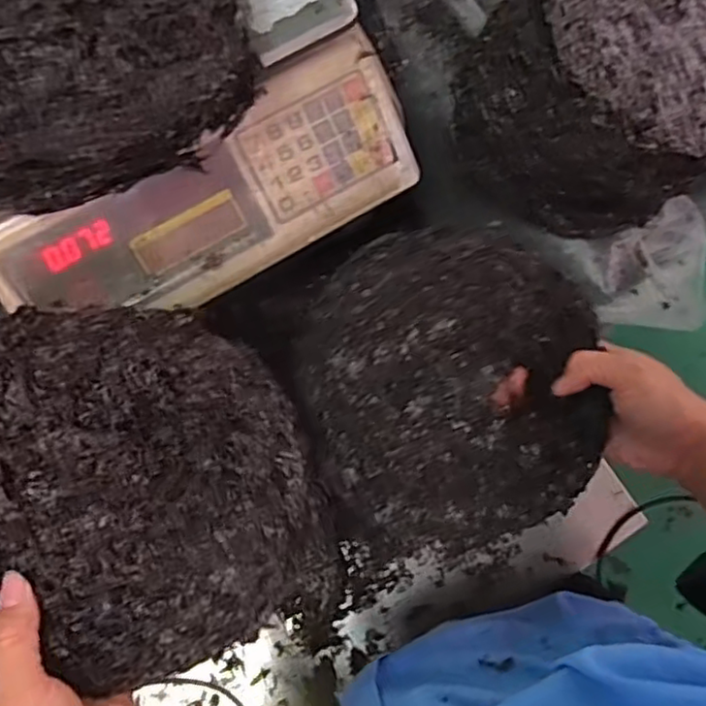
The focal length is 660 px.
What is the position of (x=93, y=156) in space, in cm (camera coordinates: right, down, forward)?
(-13.7, -10.4, 35.8)

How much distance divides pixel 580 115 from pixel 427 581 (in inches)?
17.43

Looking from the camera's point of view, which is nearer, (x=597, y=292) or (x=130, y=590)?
(x=130, y=590)

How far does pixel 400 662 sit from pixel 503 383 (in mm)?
193

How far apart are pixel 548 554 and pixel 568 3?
0.489m

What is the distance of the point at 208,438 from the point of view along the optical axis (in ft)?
1.236

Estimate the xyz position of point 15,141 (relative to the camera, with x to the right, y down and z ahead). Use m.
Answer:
(-0.172, -0.108, 0.345)

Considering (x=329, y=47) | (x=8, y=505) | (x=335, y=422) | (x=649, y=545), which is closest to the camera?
(x=8, y=505)

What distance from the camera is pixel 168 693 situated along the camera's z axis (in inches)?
24.65

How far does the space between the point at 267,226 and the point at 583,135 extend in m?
0.246

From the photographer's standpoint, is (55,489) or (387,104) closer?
(55,489)

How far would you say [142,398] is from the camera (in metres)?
0.377

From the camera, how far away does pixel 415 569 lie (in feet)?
2.132

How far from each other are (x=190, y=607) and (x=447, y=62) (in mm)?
496

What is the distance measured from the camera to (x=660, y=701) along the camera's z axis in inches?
11.23

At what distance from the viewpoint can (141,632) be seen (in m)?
0.343

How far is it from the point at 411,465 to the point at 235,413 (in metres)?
0.118

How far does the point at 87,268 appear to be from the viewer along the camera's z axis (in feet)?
1.617

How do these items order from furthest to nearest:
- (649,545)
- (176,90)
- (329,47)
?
1. (649,545)
2. (329,47)
3. (176,90)

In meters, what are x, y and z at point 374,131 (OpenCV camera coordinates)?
(0.017, -0.173, 0.519)

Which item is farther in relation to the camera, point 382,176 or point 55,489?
point 382,176

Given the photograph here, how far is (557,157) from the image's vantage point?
509 millimetres

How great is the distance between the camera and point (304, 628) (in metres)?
0.627
